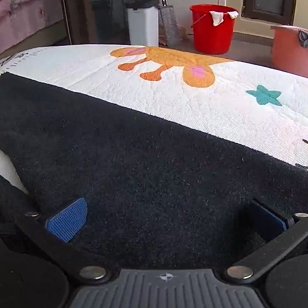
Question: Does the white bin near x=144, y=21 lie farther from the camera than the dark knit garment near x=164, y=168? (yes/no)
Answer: yes

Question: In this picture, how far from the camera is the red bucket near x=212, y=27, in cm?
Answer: 147.7 centimeters

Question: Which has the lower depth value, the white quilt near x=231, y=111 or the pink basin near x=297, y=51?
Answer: the white quilt

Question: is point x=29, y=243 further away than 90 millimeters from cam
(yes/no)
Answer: no

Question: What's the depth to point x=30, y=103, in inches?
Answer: 9.9 inches

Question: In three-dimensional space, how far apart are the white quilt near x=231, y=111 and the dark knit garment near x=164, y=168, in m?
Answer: 0.109 meters

